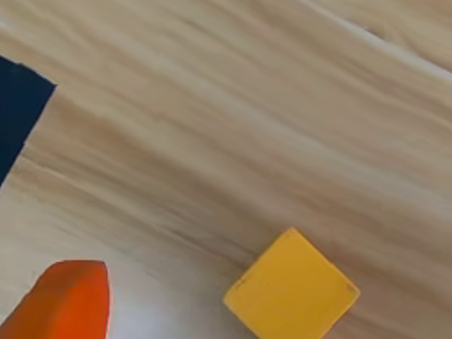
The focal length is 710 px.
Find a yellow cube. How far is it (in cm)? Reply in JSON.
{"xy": [293, 296], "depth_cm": 27.3}
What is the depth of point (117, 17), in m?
0.316
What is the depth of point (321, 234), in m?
0.315
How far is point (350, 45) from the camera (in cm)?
32.2
